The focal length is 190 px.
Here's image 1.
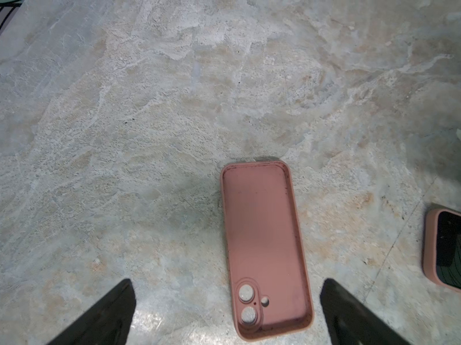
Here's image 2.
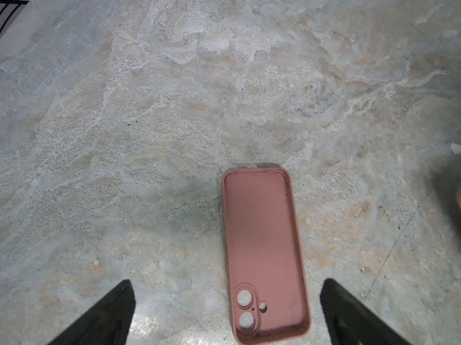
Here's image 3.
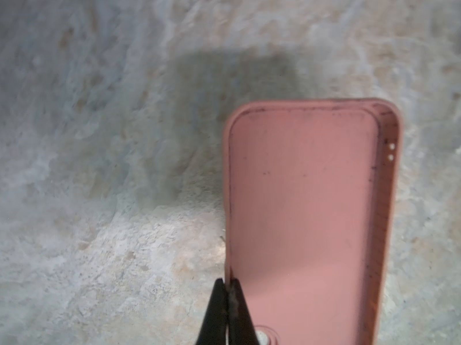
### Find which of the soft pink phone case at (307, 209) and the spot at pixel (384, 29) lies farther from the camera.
the spot at pixel (384, 29)

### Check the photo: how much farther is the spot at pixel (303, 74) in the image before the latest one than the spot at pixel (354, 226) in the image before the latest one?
39 millimeters

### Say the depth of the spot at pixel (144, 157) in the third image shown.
126 millimeters

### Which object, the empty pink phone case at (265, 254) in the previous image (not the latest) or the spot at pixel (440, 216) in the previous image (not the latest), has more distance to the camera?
the spot at pixel (440, 216) in the previous image (not the latest)

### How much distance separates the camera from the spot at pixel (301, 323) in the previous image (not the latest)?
182 millimeters

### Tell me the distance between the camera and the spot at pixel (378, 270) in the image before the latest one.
207 millimeters

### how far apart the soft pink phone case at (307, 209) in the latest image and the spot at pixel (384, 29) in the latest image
112 millimeters

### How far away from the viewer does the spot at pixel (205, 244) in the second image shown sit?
189 millimeters

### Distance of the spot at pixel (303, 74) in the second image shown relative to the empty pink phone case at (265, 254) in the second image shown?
211 millimeters

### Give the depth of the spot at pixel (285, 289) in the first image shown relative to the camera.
184 millimeters

